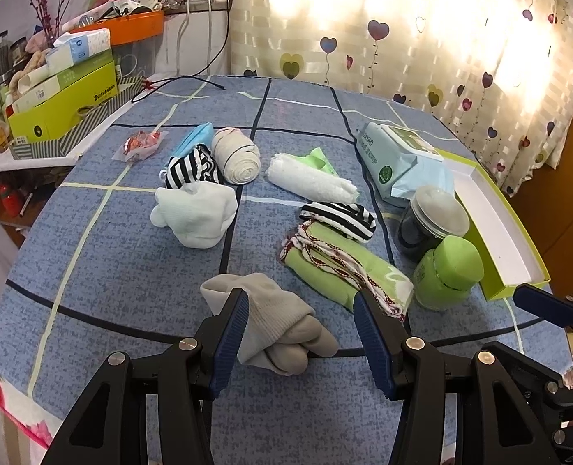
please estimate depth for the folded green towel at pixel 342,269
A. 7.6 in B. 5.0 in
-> A
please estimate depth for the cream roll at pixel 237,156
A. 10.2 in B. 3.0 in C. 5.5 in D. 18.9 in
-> A
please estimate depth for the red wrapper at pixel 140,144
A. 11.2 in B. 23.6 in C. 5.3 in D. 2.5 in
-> A
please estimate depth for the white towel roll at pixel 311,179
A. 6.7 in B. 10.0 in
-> B
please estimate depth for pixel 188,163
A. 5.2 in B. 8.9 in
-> B
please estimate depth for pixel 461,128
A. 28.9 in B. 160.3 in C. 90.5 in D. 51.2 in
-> A
